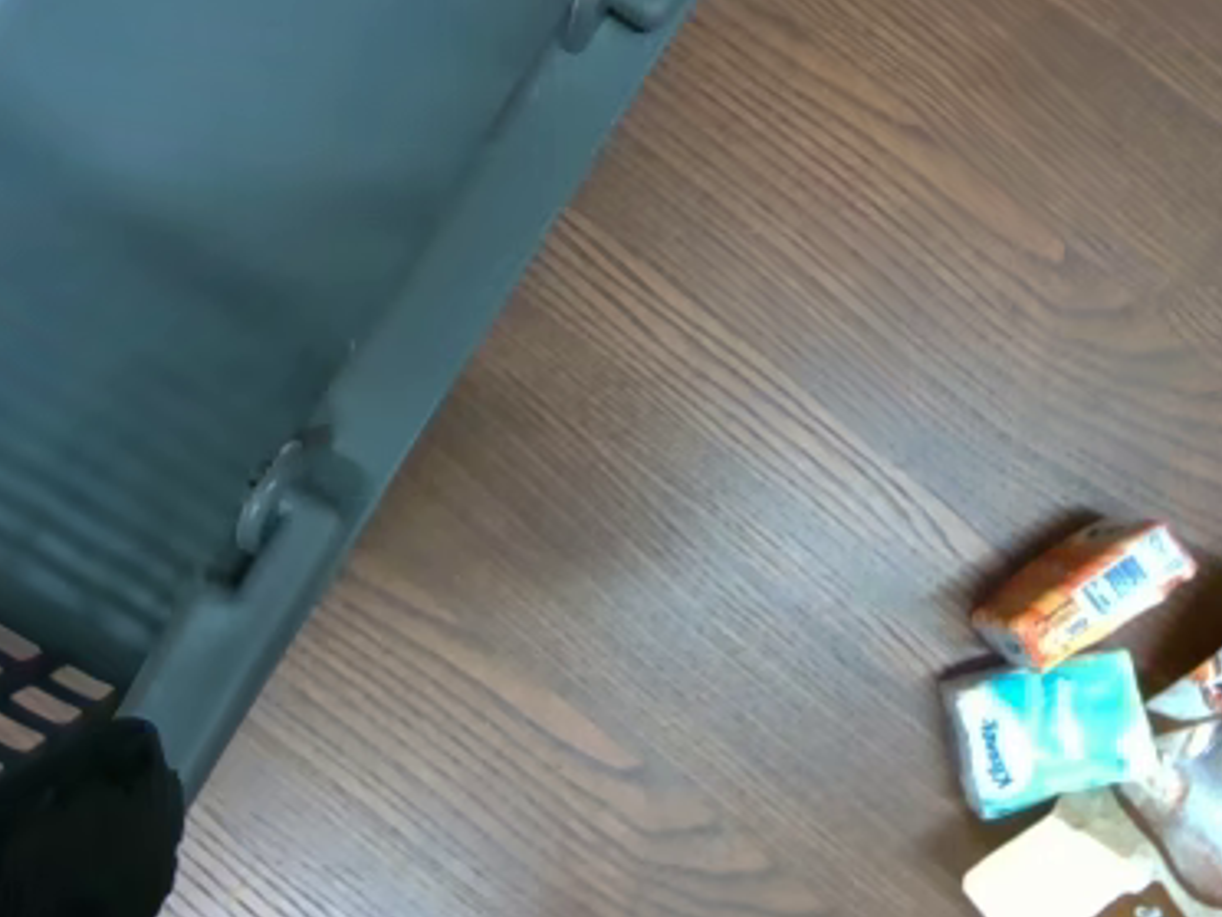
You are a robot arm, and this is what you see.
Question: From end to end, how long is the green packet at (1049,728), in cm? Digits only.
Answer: 7.6

